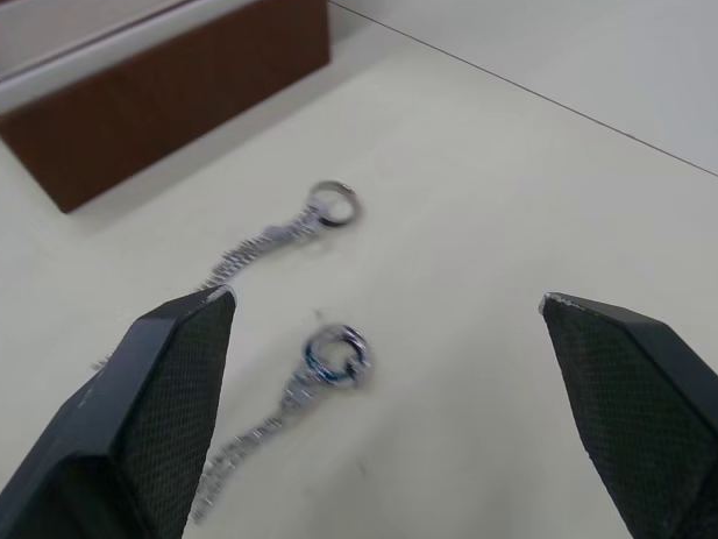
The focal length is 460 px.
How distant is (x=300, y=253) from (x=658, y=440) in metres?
0.135

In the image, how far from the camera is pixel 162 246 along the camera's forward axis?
0.183 meters

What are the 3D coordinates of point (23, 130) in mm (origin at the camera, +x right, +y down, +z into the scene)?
(-130, -53, 171)

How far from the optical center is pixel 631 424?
2.86 inches

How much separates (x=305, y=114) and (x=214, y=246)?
9.4 centimetres

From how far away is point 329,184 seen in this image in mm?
199

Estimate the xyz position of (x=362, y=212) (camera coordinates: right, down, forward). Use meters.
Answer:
(0.001, -0.024, 0.192)

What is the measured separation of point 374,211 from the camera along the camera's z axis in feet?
0.631

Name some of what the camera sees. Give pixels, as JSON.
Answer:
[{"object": "chains", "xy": [297, 392]}]

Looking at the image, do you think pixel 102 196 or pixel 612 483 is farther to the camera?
pixel 102 196

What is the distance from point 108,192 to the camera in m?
0.203

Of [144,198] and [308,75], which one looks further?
[308,75]

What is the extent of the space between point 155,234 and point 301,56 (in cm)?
13.1

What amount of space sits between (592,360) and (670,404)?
20 mm

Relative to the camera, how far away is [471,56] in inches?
10.46

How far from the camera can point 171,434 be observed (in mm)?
67

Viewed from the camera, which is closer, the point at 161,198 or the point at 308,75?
the point at 161,198

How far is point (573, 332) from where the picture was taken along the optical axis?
0.091m
